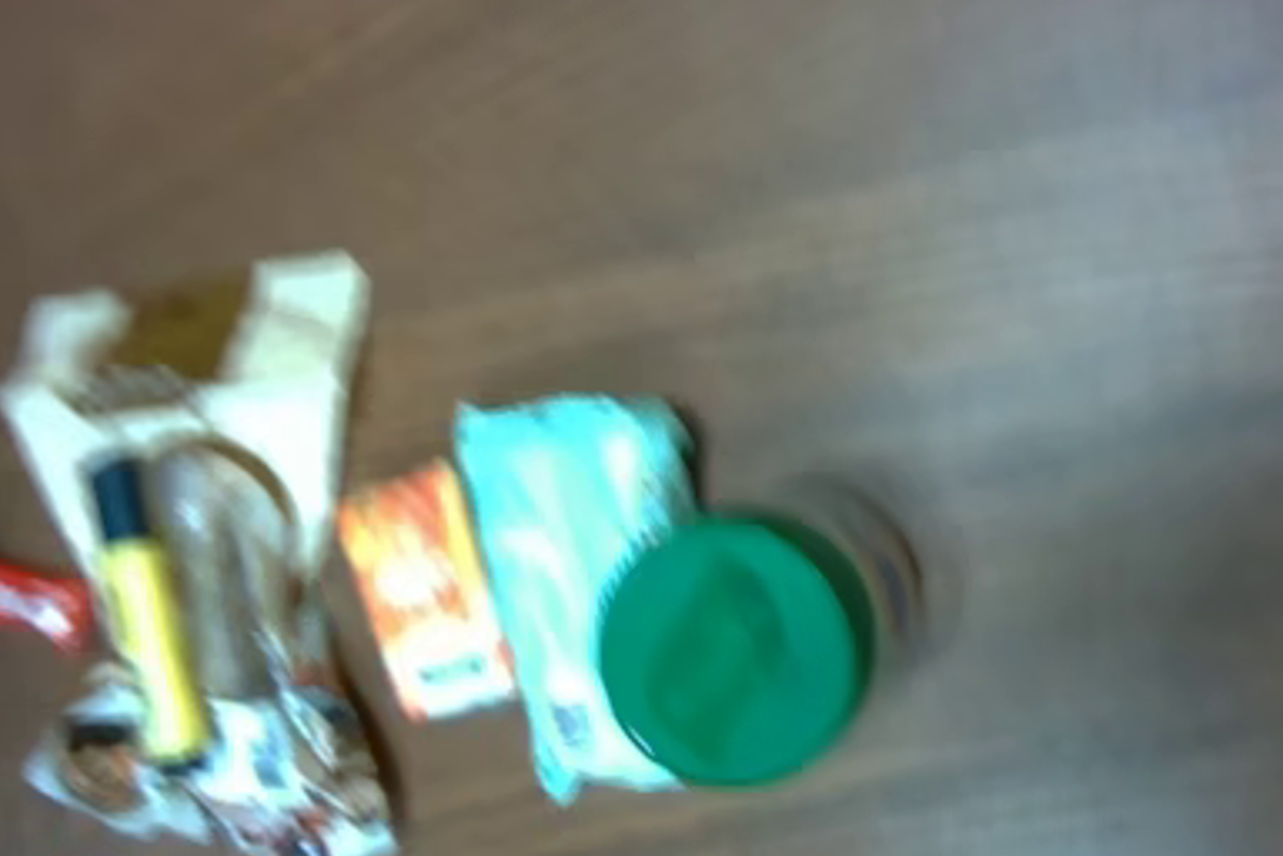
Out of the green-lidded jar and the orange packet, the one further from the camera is the orange packet.
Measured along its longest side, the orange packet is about 79 mm.
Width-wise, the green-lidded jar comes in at 59 mm.
